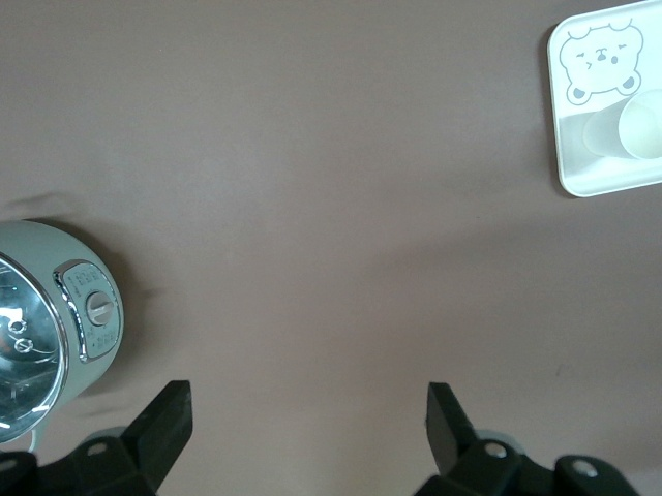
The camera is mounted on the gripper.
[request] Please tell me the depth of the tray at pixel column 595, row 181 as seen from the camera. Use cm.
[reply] The tray at pixel column 595, row 181 sits about 52.2 cm away.
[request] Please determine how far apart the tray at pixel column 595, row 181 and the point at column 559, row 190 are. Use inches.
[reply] About 1.8 in.
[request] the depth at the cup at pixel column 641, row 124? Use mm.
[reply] It's roughly 486 mm from the lens.
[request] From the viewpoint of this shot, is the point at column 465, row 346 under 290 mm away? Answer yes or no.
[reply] no
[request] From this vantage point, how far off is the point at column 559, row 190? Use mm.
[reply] Estimated at 528 mm.
